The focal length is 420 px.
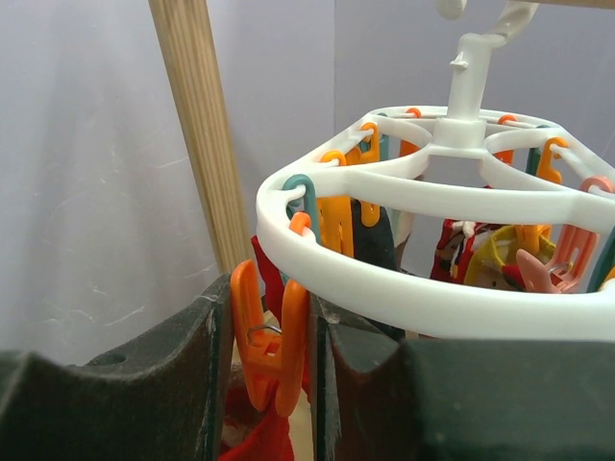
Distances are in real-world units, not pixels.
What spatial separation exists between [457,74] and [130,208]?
0.424 meters

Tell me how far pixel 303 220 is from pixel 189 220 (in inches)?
18.76

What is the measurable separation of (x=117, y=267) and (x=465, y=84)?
470 mm

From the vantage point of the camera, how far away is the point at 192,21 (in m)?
0.347

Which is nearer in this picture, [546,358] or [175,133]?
[546,358]

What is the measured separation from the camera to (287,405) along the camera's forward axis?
0.447ft

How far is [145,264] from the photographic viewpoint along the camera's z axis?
1.823 ft

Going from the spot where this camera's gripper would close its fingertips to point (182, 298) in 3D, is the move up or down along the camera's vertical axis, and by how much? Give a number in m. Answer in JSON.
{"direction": "down", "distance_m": 0.085}

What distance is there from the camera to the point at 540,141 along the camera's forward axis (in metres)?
0.241

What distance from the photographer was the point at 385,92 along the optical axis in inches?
26.85

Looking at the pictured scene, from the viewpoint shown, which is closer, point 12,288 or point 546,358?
point 546,358

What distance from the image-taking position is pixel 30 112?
38.4cm

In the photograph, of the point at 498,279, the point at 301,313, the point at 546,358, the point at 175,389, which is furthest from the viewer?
the point at 498,279

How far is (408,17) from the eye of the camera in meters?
0.601

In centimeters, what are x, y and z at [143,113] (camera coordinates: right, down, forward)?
(-18.9, -13.4, 47.2)

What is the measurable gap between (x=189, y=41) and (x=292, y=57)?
30.9 centimetres

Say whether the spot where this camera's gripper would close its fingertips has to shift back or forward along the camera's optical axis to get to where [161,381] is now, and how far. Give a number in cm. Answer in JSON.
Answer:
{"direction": "back", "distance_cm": 9.2}

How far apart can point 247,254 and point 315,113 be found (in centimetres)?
32.3

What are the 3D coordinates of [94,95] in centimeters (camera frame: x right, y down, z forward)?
(-22.1, -14.0, 42.3)

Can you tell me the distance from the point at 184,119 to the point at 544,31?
0.445 m

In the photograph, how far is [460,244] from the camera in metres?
0.313

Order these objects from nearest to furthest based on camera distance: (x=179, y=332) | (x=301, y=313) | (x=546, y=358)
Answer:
1. (x=546, y=358)
2. (x=179, y=332)
3. (x=301, y=313)

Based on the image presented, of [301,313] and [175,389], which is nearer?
[175,389]

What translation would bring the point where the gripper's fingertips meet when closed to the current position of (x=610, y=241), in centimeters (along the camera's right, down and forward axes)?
(12.4, -1.5, 0.6)

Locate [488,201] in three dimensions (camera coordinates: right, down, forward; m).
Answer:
(0.070, -0.011, 0.163)

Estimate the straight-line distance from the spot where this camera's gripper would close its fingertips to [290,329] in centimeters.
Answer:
2.5

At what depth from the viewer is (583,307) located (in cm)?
10.1
